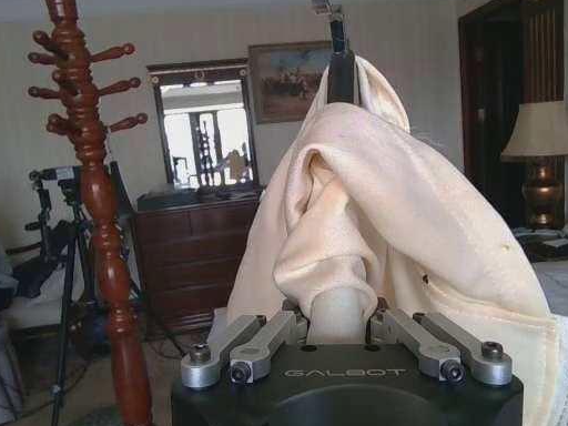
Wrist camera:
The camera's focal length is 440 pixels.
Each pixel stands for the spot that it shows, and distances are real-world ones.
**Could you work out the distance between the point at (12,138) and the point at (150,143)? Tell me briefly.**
Somewhere around 0.99 metres.

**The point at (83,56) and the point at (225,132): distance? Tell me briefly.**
Approximately 2.38 metres.

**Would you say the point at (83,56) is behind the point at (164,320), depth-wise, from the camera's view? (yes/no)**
no

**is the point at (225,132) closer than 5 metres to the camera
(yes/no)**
yes

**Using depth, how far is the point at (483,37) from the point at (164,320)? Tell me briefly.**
Around 3.30 metres, point to point.

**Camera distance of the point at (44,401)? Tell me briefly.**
Looks like 2.44 metres.

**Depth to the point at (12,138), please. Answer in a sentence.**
The depth is 3.32 metres.

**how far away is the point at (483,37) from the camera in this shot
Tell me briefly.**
Looks like 3.42 metres.

